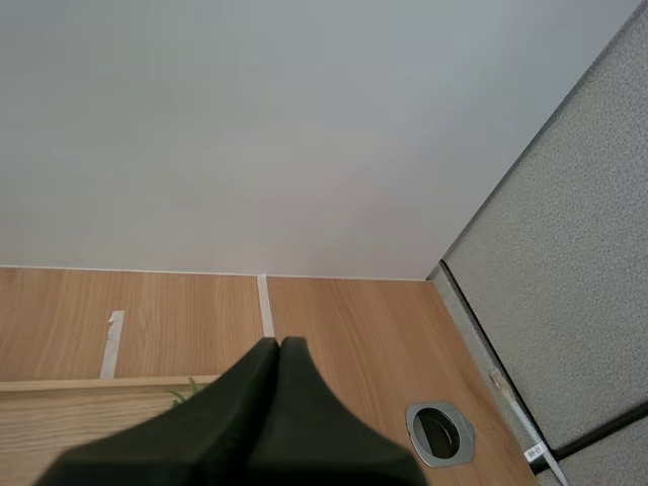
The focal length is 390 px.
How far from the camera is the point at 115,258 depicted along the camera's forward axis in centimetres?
44.8

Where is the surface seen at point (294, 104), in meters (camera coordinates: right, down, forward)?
(-0.029, -0.127, 0.350)

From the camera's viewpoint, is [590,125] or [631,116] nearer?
[631,116]

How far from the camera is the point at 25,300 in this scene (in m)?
0.40

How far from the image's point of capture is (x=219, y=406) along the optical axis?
70mm

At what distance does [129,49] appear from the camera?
28.8 centimetres

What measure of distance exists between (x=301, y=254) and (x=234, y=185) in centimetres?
14.1

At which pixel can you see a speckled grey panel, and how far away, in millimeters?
(567, 233), 408 millimeters

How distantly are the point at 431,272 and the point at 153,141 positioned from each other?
1.417 ft

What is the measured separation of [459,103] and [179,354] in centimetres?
38.3

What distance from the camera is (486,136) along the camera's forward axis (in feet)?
1.40

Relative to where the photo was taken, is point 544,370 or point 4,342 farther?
point 544,370

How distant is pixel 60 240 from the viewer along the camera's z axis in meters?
0.41

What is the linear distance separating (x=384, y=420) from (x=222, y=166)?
0.32 meters

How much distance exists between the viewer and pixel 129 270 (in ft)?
1.53

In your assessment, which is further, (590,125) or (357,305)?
(357,305)

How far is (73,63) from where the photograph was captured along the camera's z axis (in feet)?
0.95

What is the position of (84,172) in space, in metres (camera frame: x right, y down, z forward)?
(-0.223, -0.069, 0.358)
